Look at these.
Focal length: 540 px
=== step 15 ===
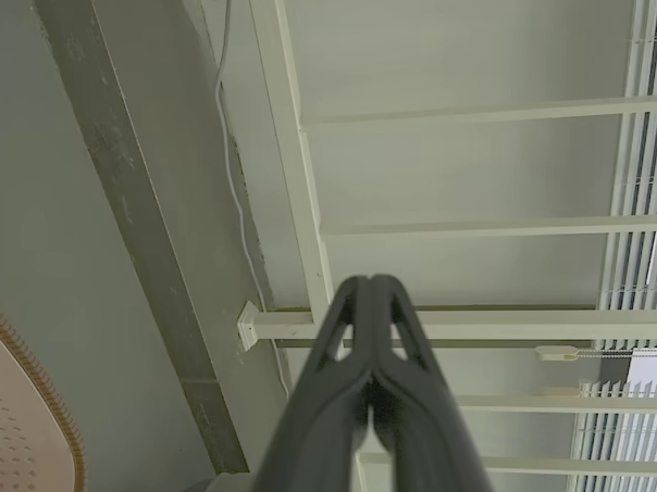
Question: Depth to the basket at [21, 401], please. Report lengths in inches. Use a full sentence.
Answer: In camera coordinates, the basket at [21, 401] has a depth of 18.0 inches.

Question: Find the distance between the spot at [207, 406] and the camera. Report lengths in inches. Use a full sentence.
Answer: From the viewpoint of this photo, the spot at [207, 406] is 38.0 inches away.

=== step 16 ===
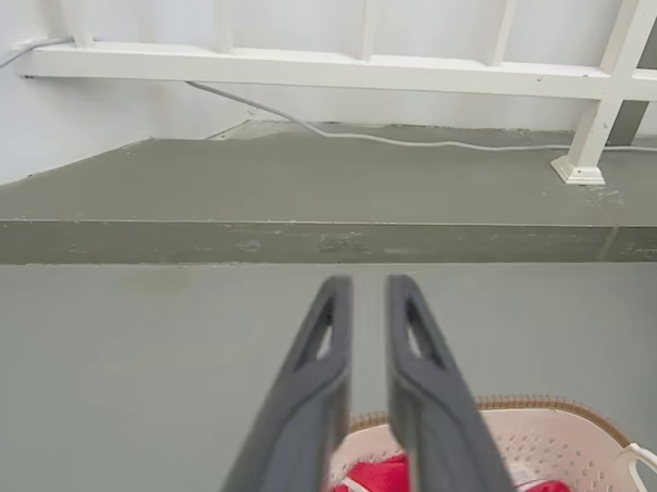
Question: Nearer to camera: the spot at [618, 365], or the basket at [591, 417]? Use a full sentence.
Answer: Between the spot at [618, 365] and the basket at [591, 417], the one that comes first in depth is the basket at [591, 417].

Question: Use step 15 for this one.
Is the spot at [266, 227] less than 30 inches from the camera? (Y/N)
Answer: N

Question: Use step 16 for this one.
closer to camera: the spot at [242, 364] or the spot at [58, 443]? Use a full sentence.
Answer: In the depth comparison of the spot at [242, 364] and the spot at [58, 443], the closer one is the spot at [58, 443].

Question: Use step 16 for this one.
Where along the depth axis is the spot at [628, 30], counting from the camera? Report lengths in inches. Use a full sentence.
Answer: From the lens, the spot at [628, 30] is about 29.8 inches away.

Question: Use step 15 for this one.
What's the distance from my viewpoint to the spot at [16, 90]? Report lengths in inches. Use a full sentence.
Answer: In camera coordinates, the spot at [16, 90] has a depth of 24.2 inches.

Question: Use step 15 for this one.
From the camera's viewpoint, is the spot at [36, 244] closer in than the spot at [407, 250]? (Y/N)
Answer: Y

